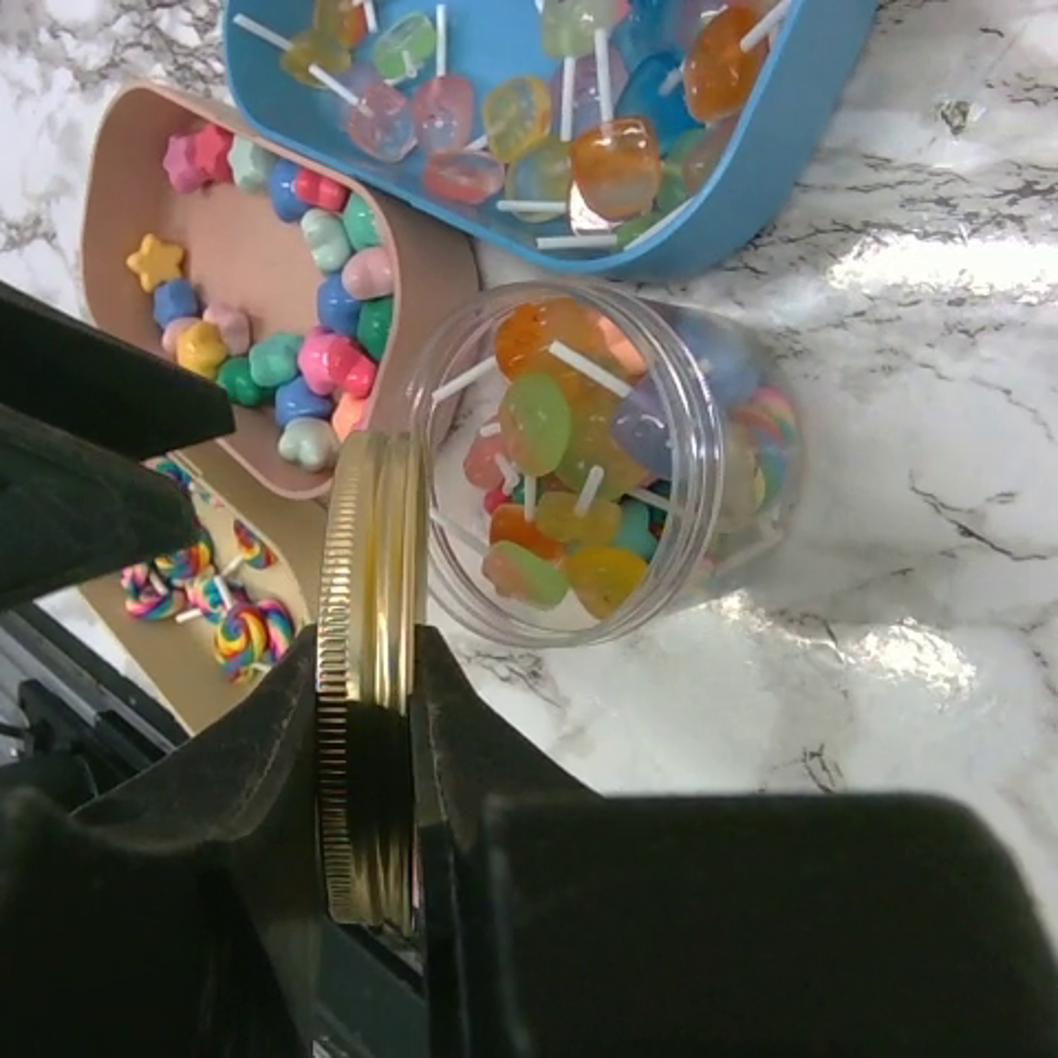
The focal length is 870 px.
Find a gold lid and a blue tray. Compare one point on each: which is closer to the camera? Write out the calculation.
Gold lid: at (371, 567), depth ≈ 11.6 cm
Blue tray: at (494, 34), depth ≈ 24.6 cm
Comparison: 11.6 < 24.6
Closer: gold lid
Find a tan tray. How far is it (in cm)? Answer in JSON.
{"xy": [250, 258], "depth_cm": 34.2}
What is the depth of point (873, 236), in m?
0.193
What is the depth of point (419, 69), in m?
0.266
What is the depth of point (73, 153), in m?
0.444
